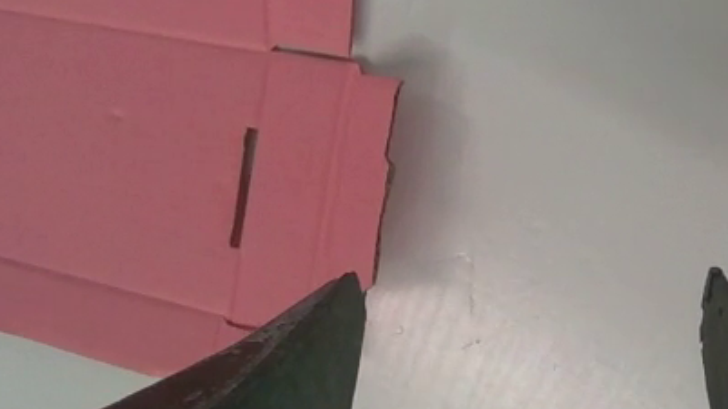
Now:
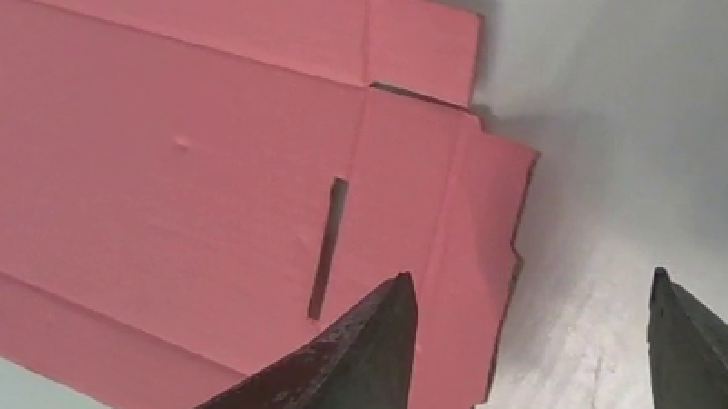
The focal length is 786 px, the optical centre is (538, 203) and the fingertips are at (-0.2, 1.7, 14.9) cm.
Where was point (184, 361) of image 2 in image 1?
[128, 302]
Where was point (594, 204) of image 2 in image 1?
[451, 120]
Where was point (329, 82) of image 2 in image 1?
[238, 50]
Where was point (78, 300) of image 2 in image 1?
[31, 261]
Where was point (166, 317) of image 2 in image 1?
[109, 264]
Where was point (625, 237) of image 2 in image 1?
[477, 144]
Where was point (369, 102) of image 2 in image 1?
[271, 63]
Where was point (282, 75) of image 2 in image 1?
[199, 48]
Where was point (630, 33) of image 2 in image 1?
out of view
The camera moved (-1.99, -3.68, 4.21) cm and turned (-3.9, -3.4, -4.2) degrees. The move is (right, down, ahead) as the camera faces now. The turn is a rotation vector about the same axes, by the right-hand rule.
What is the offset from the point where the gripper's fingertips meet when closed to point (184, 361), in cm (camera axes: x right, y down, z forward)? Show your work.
In image 1: (128, 302)
Lens distortion: small
Without the rotation = (128, 302) rotated by (3.9, 3.4, 4.2) degrees = (183, 218)
Shift in y = 218 - 361 = -143 px
Pixels from centre = 218 - 203 = 15 px
Depth = (focal length * move down - pixels from centre * move ahead) / shift = (786 * (-3.68) - 15 * 4.21) / (-143) = (-2892.48 - 63.15) / (-143) = -2955.63 / (-143) = 20.7 cm
Right of the camera = (x - centre x) * depth / focal length = (184 - 538) * 20.7 / 786 = -9.3 cm
Down from the camera = (y - centre y) * depth / focal length = (361 - 203) * 20.7 / 786 = 4.2 cm
Offset = (right, down, depth) - fingertips = (-9.3, 4.2, 20.7) - (-0.2, 1.7, 14.9) = (-9.1, 2.5, 5.8) cm
If I closed now, would that point be between the fingertips? no
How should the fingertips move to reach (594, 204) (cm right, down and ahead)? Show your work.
In image 1: (451, 120)
Lens distortion: small
Without the rotation = (451, 120) rotated by (3.9, 3.4, 4.2) degrees = (506, 61)
Shift in y = 61 - 204 = -143 px
Pixels from centre = 61 - 203 = -142 px
Depth = (focal length * move down - pixels from centre * move ahead) / shift = (786 * (-3.68) - (-142) * 4.21) / (-143) = (-2892.48 - (-597.82)) / (-143) = -2294.66 / (-143) = 16.0 cm
Right of the camera = (x - centre x) * depth / focal length = (594 - 538) * 16.0 / 786 = 1.1 cm
Down from the camera = (y - centre y) * depth / focal length = (204 - 203) * 16.0 / 786 = 0.0 cm
Offset = (right, down, depth) - fingertips = (1.1, 0.0, 16.0) - (-0.2, 1.7, 14.9) = (1.3, -1.7, 1.1) cm
If I closed now, would that point be between the fingertips? no
